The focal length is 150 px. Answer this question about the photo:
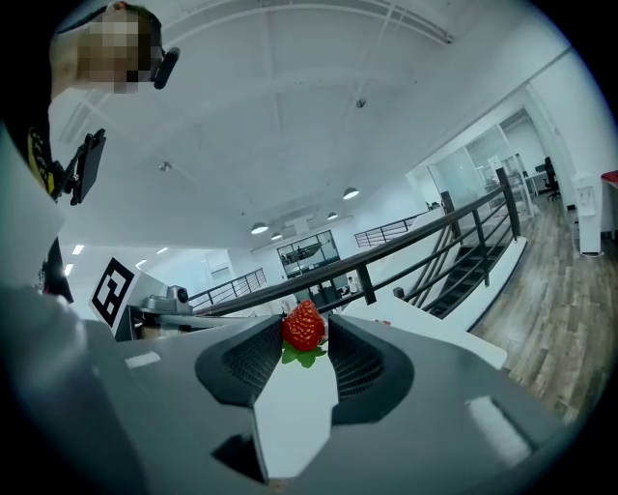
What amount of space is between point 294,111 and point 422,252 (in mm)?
3759

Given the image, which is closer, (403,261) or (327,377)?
(327,377)

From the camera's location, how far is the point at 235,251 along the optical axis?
584.0cm

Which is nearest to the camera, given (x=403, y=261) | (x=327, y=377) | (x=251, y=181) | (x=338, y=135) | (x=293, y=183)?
(x=327, y=377)

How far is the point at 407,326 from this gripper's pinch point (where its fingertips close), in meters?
0.57

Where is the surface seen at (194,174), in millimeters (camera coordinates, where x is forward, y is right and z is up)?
(2621, -2606, 1595)

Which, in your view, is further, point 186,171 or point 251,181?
point 251,181

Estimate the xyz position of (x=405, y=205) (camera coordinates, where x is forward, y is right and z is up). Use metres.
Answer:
(4.338, 3.226, 1.330)

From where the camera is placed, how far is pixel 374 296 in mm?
851

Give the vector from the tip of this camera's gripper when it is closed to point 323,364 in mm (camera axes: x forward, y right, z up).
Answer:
(324, 55, -372)

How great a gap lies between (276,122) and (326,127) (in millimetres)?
1239

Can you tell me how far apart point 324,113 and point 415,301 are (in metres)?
4.35

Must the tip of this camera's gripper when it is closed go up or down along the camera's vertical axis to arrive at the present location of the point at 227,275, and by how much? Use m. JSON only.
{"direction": "down", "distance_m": 1.161}

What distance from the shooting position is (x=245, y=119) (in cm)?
205.0

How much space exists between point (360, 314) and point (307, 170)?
464.6 centimetres

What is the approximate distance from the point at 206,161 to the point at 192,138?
27.75 inches

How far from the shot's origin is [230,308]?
2.572 feet

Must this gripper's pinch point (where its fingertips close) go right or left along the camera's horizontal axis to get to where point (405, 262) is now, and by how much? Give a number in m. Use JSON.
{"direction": "right", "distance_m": 1.779}

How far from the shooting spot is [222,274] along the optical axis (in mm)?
5334

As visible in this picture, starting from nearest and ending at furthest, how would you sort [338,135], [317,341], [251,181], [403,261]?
1. [317,341]
2. [403,261]
3. [338,135]
4. [251,181]

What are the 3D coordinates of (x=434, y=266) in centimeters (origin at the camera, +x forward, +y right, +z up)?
(256.2, 267.0, -46.2)

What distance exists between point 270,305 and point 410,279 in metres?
5.83

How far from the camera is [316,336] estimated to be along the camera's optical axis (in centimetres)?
10.2

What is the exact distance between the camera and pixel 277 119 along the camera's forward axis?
231.8 cm

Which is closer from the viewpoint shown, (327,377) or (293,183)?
(327,377)

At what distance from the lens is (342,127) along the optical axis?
300.8 centimetres

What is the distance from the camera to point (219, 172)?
3051 millimetres
